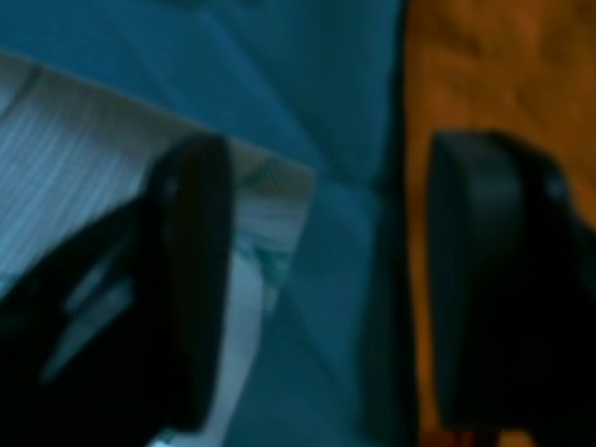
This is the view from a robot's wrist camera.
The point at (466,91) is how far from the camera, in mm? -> Looks like 221 millimeters.
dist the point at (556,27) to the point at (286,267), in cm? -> I'd say 12.1 centimeters.
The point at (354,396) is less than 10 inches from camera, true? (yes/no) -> Yes
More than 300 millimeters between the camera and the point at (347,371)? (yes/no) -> No
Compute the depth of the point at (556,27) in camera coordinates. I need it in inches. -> The point at (556,27) sits about 8.9 inches away.
